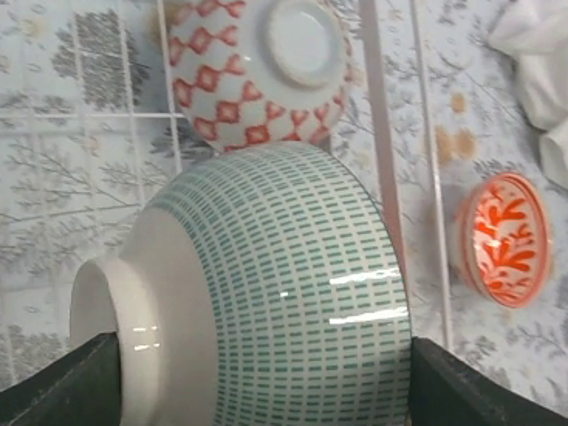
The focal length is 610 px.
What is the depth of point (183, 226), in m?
0.15
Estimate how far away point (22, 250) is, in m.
0.34
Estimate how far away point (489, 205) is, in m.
0.55
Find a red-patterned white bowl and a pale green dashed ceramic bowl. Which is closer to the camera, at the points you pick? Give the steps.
Red-patterned white bowl: at (259, 45), depth ≈ 31.7 cm
Pale green dashed ceramic bowl: at (253, 295), depth ≈ 13.8 cm
Depths: 13.8 < 31.7
Closer: pale green dashed ceramic bowl
